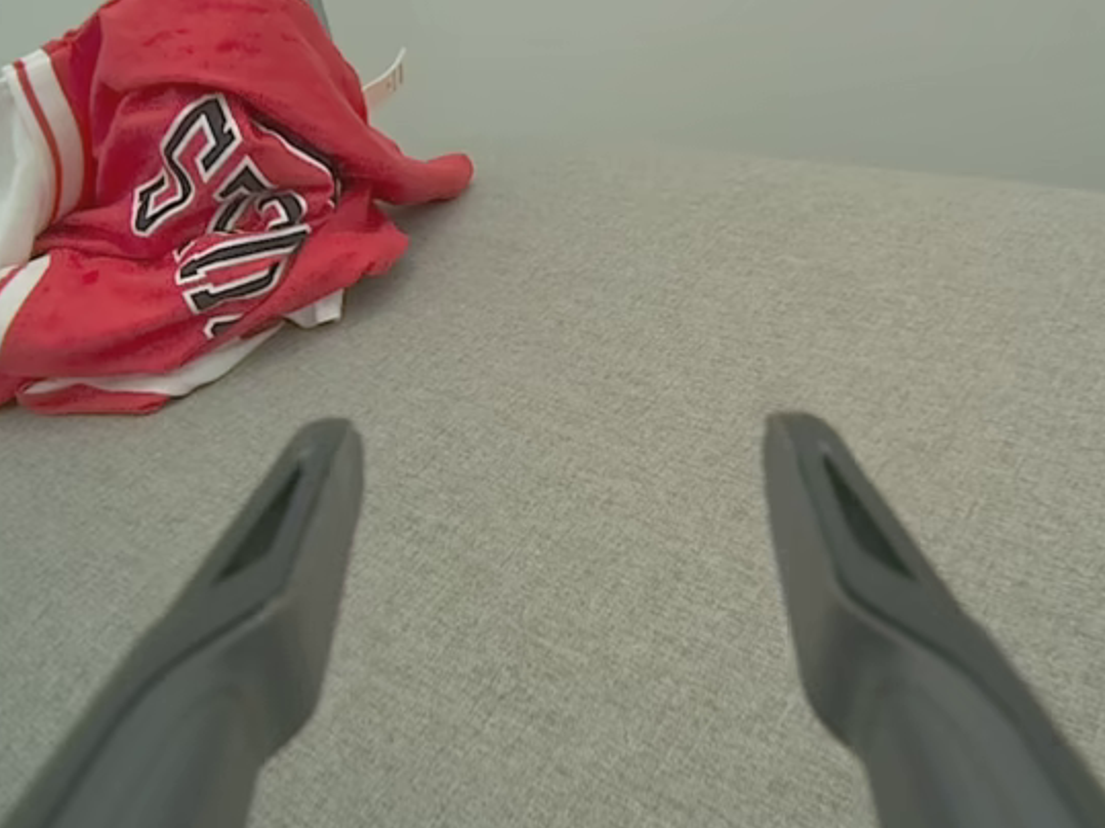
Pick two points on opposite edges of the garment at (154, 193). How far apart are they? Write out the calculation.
Actual size ~ 14.7 cm
Edges: (89, 17), (222, 376)
Size in pixels = sqrt((222 - 89)**2 + (376 - 17)**2) = 383 px
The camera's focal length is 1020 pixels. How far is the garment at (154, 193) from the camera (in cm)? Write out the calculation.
Depth = focal length * actual size / size in pixels = 1020 * 14.7 / 383 = 39.1 cm
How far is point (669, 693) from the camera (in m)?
0.24
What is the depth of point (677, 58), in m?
0.84
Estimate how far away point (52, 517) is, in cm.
35.6
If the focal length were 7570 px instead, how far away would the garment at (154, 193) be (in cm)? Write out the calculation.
Depth = focal length * actual size / size in pixels = 7570 * 14.7 / 383 = 290.5 cm
